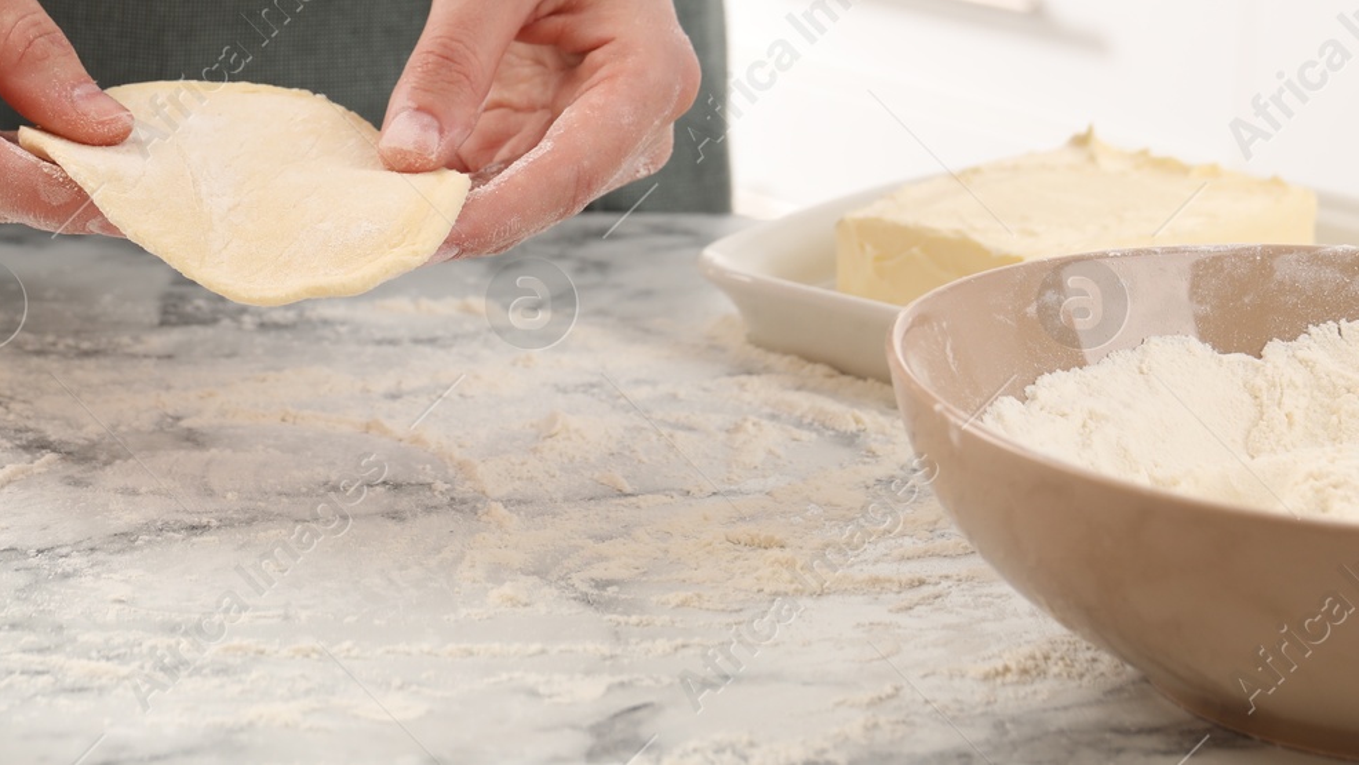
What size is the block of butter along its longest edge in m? ~0.135 m.
